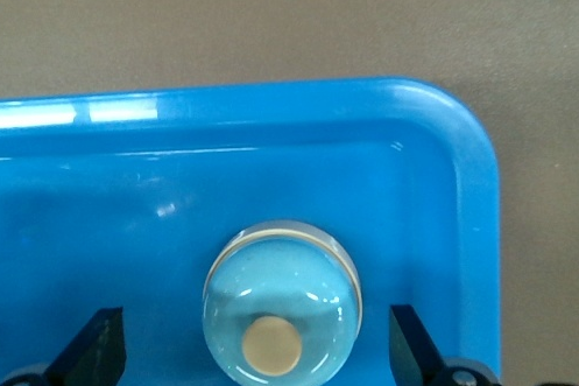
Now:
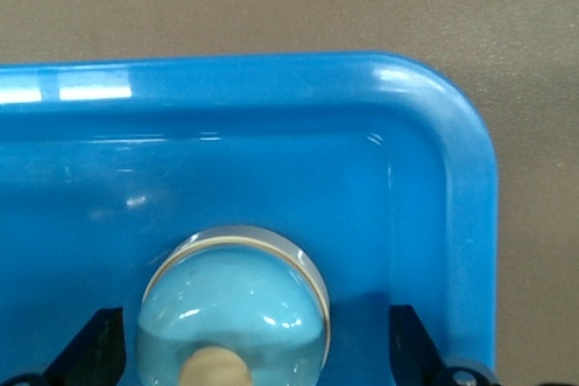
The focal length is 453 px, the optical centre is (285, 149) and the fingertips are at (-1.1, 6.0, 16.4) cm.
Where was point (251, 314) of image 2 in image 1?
[297, 291]
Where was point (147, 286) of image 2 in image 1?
[208, 272]
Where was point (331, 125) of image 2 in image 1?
[358, 135]
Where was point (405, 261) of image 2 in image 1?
[424, 248]
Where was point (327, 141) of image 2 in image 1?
[355, 148]
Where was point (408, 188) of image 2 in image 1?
[424, 188]
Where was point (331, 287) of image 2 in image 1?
[360, 270]
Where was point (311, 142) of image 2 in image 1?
[341, 150]
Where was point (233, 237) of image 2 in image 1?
[277, 230]
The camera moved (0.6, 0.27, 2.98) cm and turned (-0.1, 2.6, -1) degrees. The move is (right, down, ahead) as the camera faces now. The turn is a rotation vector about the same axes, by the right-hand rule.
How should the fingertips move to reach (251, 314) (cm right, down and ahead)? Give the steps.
Same point in image 1: (297, 291)
Lens distortion: small
With the camera's turn undone = (297, 291) rotated by (0.1, -2.6, 1) degrees = (274, 290)
Parallax in y = 290 - 314 = -24 px
Pixels from centre = 290 - 149 = 141 px
Depth = (focal length * move down - pixels from centre * move ahead) / parallax = (453 * 0.27 - 141 * 2.98) / (-24) = (122.31 - 420.18) / (-24) = -297.87 / (-24) = 12.4 cm
Right of the camera = (x - centre x) * depth / focal length = (251 - 285) * 12.4 / 453 = -0.9 cm
Down from the camera = (y - centre y) * depth / focal length = (314 - 149) * 12.4 / 453 = 4.5 cm
Offset = (right, down, depth) - fingertips = (-0.9, 4.5, 12.4) - (-1.1, 6.0, 16.4) = (0.2, -1.5, -4.0) cm
Would closing now pinch that exact spot? no
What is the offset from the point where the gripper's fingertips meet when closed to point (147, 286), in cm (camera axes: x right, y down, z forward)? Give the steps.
Same point in image 1: (208, 272)
Lens distortion: small
With the camera's turn undone = (208, 272) rotated by (0.1, -2.6, 1) degrees = (185, 271)
Parallax in x = 185 - 147 = 38 px
Pixels from centre = 185 - 285 = -100 px
Depth = (focal length * move right - pixels from centre * move ahead) / parallax = (453 * 0.6 - (-100) * 2.98) / 38 = (271.8 - (-298)) / 38 = 569.8 / 38 = 15.0 cm
Right of the camera = (x - centre x) * depth / focal length = (147 - 285) * 15.0 / 453 = -4.6 cm
Down from the camera = (y - centre y) * depth / focal length = (286 - 149) * 15.0 / 453 = 4.5 cm
Offset = (right, down, depth) - fingertips = (-4.6, 4.5, 15.0) - (-1.1, 6.0, 16.4) = (-3.5, -1.5, -1.4) cm
Would closing now pinch that exact spot? maybe
